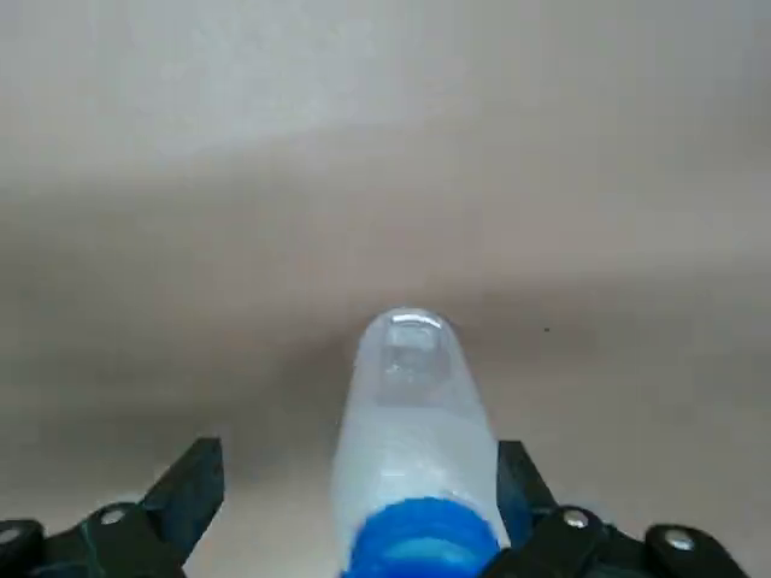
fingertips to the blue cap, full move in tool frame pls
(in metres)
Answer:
Go 0.023 meters right, 0.051 meters down and 0.027 meters forward.
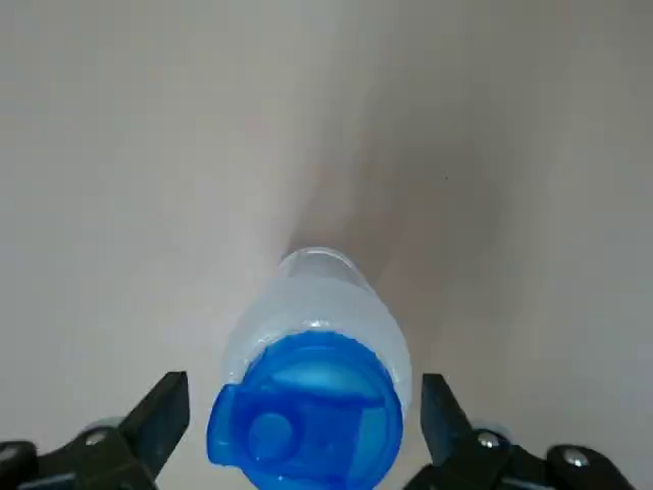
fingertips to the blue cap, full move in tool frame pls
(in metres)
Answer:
Go 0.003 meters right, 0.005 meters down and 0.020 meters back.
